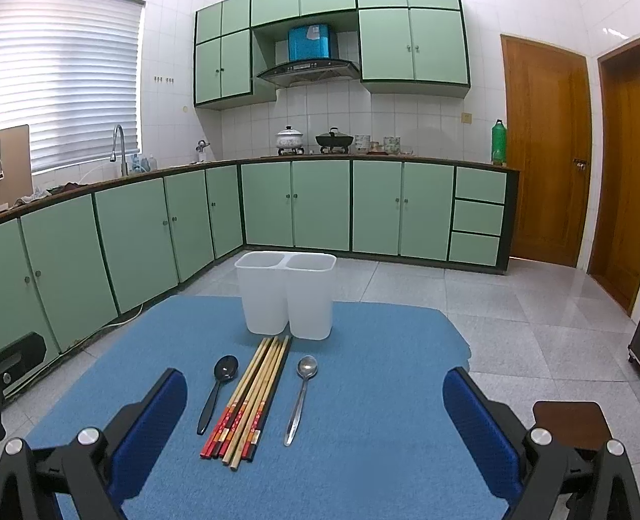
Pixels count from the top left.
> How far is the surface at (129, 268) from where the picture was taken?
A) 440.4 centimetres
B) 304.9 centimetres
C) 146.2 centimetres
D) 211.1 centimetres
C
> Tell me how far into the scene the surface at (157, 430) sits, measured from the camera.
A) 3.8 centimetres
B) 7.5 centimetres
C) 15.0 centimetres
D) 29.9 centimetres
B
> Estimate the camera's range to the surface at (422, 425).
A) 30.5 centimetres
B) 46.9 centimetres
A
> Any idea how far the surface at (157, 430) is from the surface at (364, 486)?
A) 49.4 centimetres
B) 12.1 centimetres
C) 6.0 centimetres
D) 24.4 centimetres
D
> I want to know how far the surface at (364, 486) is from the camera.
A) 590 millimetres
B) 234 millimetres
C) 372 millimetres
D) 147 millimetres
B
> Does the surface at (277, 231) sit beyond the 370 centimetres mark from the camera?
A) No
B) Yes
A
